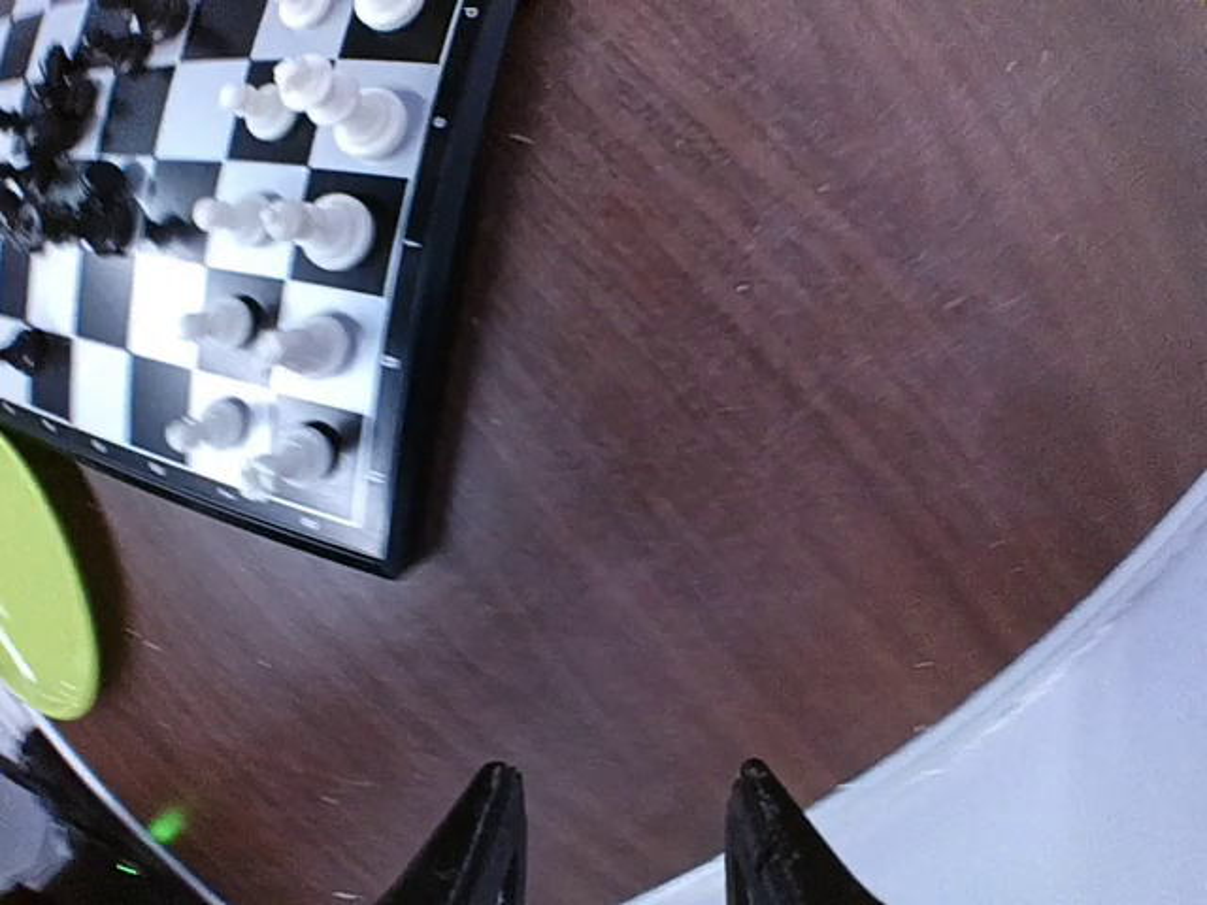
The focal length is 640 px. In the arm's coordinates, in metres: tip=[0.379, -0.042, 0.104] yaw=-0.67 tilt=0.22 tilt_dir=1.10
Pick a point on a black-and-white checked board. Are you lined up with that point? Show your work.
Black-and-white checked board: pixel (123, 376)
Going straight down, the gripper lands at: (635, 571)
Error right in the picture ≈ -0.167 m
Error up in the picture ≈ 0.066 m
Picture right, in the arm's axes = (cos(yaw), sin(yaw)) = (cos(-0.67), sin(-0.67)) = (0.784, -0.621)
Picture up, in the arm's axes = (-sin(yaw), cos(yaw)) = (0.621, 0.784)
Move = error right · picture right + error up · picture up = -0.167 · (0.784, -0.621) + 0.066 · (0.621, 0.784) = (-0.090, 0.155) m
New position = tip + move = (0.379, -0.042) + (-0.090, 0.155) = (0.289, 0.113) m
Length of the move = √((-0.090)² + 0.155²) = 0.179 m
Lined up (within 0.02 m)? 0.179 ≥ 0.02, so no
